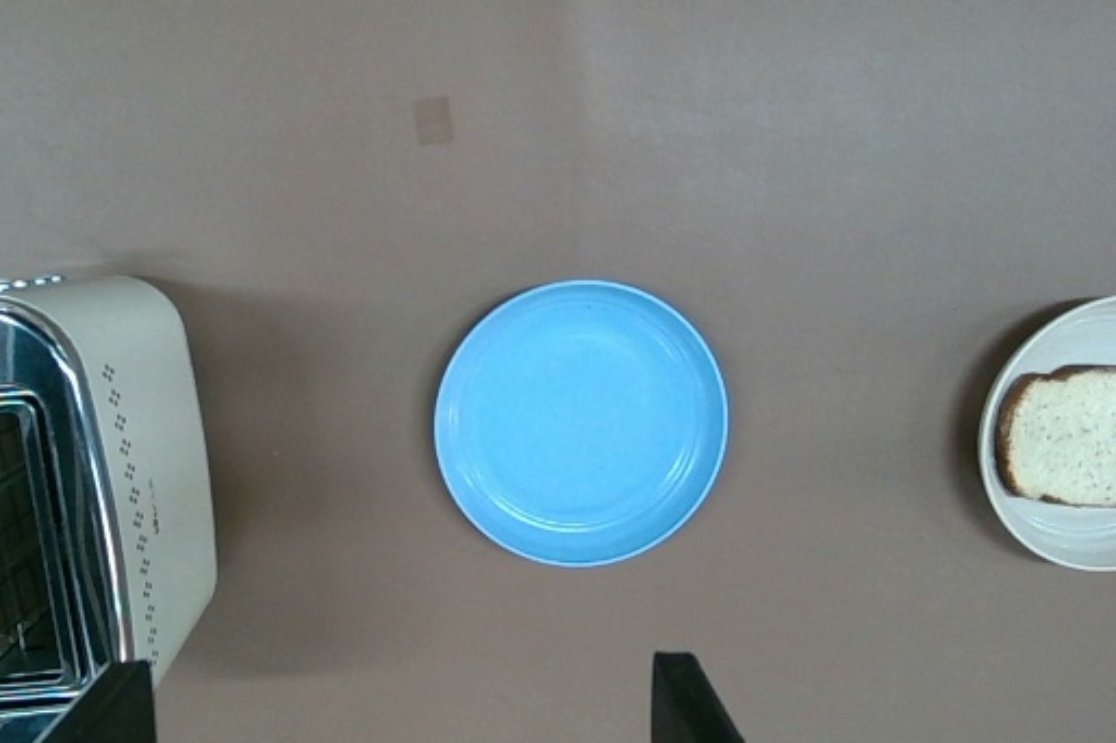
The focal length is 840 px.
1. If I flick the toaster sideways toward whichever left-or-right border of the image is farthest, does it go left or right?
right
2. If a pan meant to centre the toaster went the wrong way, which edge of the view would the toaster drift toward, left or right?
left
